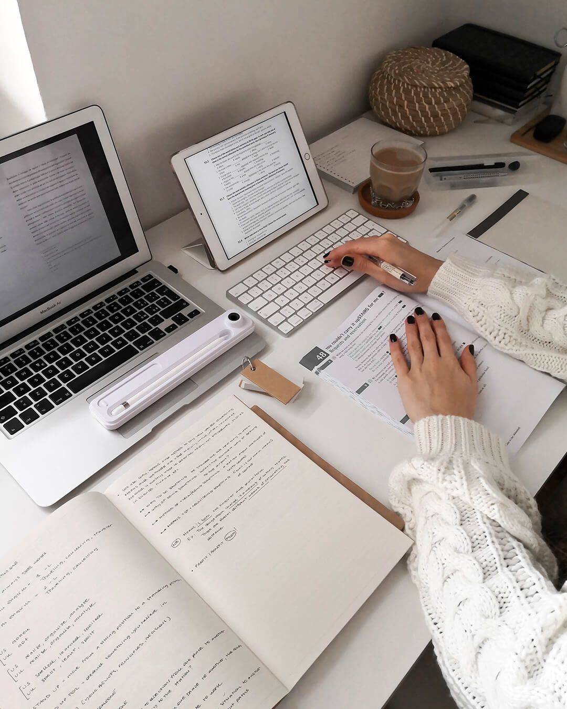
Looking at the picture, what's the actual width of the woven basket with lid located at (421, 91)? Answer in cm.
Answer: 18
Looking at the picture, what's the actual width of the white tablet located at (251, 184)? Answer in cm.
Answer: 22
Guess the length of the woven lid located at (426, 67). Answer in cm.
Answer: 16
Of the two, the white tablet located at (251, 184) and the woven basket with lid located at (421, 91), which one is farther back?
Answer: woven basket with lid
